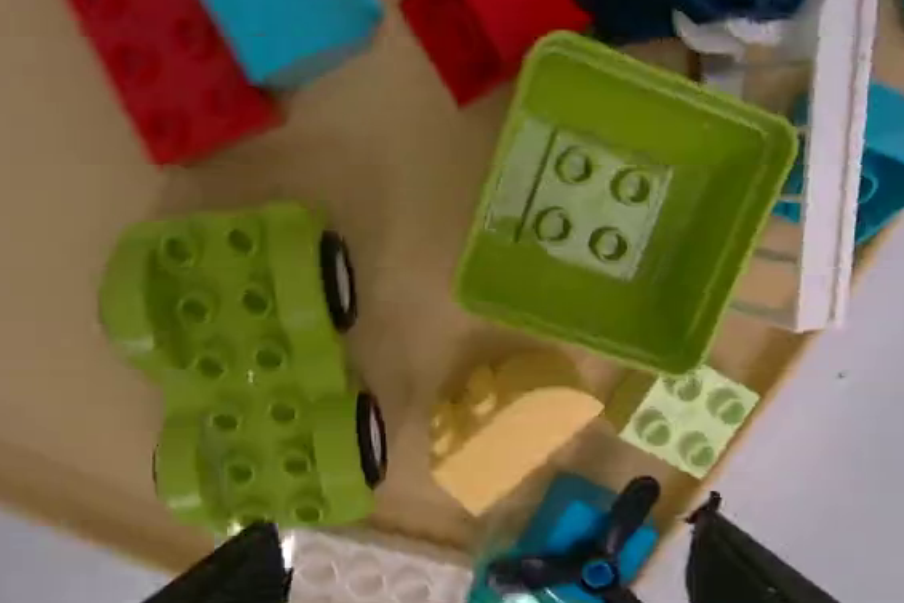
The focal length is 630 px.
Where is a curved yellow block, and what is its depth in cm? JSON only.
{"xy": [519, 410], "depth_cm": 16.8}
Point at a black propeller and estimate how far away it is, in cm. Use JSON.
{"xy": [589, 567], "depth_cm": 18.9}
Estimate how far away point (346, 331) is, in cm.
17.5
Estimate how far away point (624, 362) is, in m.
0.149
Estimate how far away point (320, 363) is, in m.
0.171
